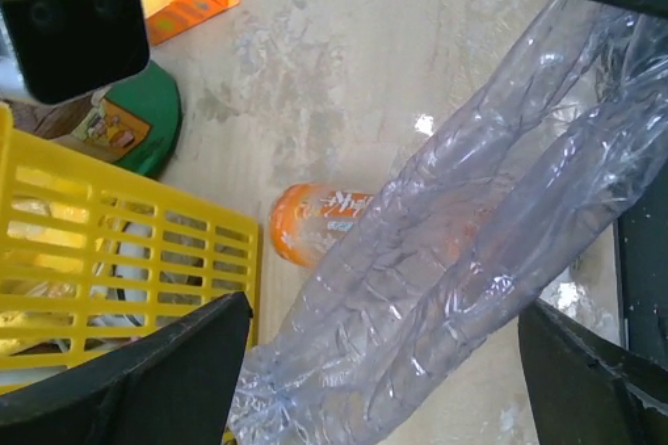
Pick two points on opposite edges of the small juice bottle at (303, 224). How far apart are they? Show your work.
Actual size: about 6.7 cm
Opposite edges: (277, 252), (338, 189)
Size in pixels = sqrt((338 - 277)^2 + (252 - 189)^2) = 88 px
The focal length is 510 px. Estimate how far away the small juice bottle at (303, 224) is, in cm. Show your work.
Depth = focal length * actual size / size in pixels = 510 * 6.7 / 88 = 38.8 cm
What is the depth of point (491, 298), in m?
0.099
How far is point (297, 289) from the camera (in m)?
0.439
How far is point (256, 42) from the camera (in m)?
0.518
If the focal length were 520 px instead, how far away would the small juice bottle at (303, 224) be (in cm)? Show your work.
Depth = focal length * actual size / size in pixels = 520 * 6.7 / 88 = 39.6 cm
